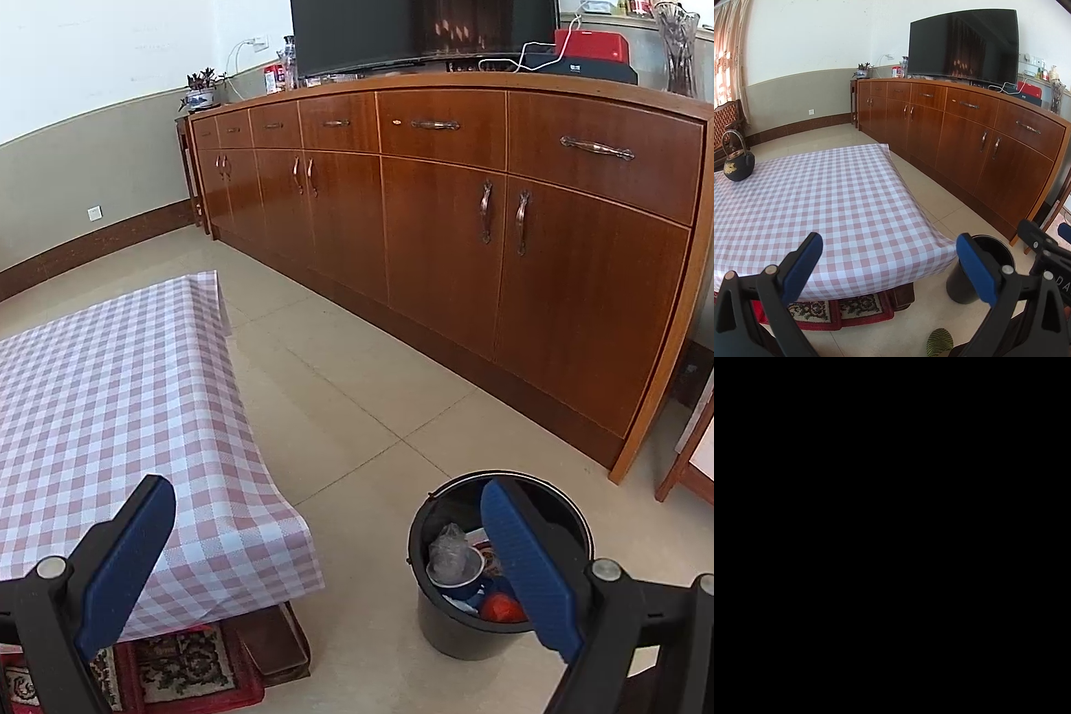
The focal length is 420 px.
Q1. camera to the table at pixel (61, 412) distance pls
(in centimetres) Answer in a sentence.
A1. I'd estimate 39.1 centimeters.

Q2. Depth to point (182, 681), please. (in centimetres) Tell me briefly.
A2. 43.1 centimeters, roughly.

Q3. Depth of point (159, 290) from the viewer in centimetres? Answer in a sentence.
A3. It's roughly 63.6 centimeters from the lens.

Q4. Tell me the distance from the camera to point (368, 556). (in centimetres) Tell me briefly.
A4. Close to 71.7 centimeters.

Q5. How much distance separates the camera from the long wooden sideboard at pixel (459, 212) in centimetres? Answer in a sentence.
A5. The long wooden sideboard at pixel (459, 212) sits about 89.1 centimeters away.

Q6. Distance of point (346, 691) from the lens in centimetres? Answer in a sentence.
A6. That's 50.3 centimeters.

